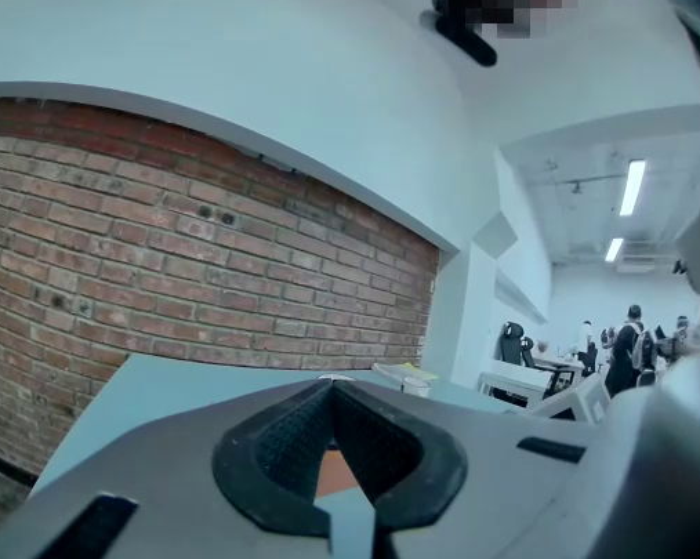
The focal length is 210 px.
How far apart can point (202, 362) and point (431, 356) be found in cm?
102.8

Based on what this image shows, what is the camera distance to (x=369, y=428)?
78 mm

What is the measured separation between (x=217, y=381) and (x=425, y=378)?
0.803m

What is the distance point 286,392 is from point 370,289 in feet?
2.554

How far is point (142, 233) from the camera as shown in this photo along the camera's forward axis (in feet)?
1.300

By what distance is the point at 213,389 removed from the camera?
39.0cm

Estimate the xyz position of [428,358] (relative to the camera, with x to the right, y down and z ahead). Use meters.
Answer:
(0.423, 0.415, 1.051)

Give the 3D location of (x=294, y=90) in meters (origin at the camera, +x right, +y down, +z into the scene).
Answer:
(-0.155, -0.586, 0.499)

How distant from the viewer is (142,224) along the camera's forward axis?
395mm

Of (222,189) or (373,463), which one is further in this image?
(222,189)

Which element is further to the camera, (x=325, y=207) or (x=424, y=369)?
(x=424, y=369)

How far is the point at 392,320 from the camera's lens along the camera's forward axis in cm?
94.4

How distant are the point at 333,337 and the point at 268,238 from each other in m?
0.422

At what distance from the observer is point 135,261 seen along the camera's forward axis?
388mm

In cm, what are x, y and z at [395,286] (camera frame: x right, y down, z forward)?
(20.8, 3.1, 94.9)

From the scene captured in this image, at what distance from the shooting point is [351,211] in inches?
31.26

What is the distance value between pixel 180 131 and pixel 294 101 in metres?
0.359

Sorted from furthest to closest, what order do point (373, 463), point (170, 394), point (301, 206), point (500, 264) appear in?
point (500, 264), point (301, 206), point (170, 394), point (373, 463)

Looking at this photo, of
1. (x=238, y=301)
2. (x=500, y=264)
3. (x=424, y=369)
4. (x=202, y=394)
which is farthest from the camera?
(x=500, y=264)

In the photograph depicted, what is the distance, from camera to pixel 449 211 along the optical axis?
37.94 inches

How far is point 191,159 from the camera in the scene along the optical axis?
1.502 ft

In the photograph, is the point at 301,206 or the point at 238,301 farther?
the point at 301,206

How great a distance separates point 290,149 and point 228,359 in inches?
25.25
